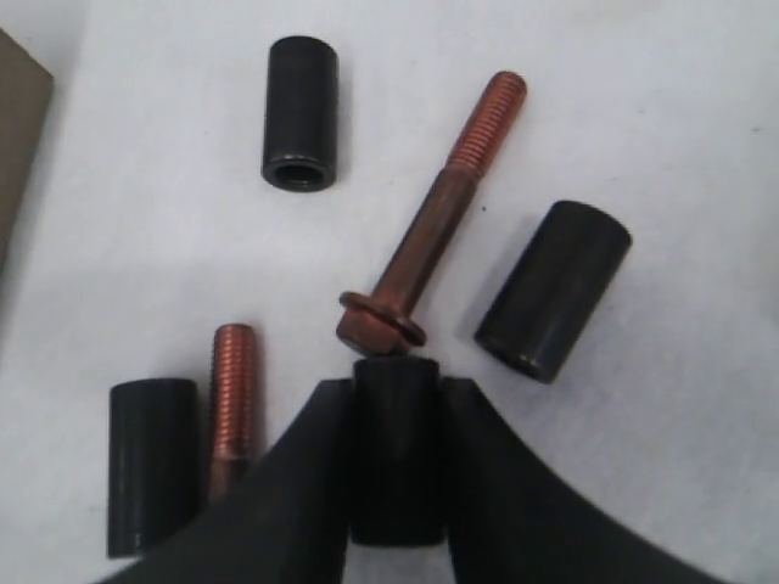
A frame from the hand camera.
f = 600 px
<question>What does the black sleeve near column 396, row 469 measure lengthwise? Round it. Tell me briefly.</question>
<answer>Best guess, 3 centimeters.</answer>
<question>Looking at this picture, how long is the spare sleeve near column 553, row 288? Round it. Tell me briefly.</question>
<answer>3 centimeters.</answer>
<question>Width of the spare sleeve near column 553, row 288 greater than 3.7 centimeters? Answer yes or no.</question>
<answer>no</answer>
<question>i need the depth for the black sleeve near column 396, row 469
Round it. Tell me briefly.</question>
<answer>About 10 centimeters from the camera.</answer>
